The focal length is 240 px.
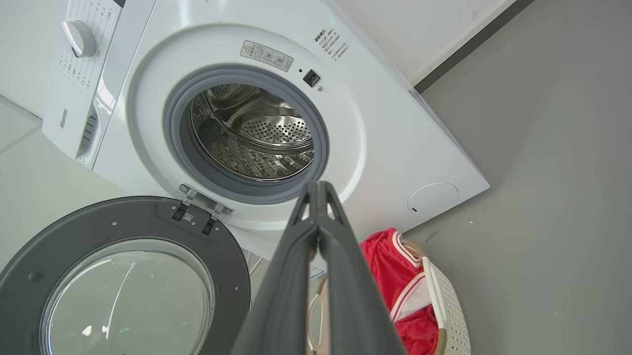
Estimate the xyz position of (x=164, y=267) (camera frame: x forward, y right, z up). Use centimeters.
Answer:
(51.9, -32.2, -20.3)

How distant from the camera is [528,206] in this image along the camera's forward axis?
49.4 centimetres

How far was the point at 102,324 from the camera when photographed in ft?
1.463

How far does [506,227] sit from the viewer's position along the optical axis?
0.506m

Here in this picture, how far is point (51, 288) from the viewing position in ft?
1.370

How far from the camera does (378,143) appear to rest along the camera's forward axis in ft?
1.566

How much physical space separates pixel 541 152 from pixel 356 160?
422mm

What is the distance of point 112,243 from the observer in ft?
1.582

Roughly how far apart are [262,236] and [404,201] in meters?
0.397

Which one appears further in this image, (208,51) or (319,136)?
(319,136)

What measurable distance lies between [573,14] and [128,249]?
128.8 centimetres

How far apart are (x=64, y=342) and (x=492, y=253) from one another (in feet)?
2.771

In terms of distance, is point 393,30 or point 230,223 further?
point 393,30

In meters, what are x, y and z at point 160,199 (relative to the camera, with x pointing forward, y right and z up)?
(0.557, -0.353, -0.058)

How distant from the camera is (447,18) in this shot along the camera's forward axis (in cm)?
83.6

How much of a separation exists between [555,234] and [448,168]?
0.224m

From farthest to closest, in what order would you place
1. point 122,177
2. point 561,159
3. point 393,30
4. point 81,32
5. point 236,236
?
point 393,30 → point 236,236 → point 122,177 → point 561,159 → point 81,32

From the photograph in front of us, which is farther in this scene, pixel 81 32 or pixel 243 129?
pixel 243 129

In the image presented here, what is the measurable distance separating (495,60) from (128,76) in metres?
1.021

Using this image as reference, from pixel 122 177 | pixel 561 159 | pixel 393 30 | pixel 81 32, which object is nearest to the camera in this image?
pixel 81 32

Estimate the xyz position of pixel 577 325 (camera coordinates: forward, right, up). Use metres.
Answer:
(0.347, 0.412, -0.237)

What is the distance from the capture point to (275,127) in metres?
0.907

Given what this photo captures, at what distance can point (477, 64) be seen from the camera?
0.846 meters
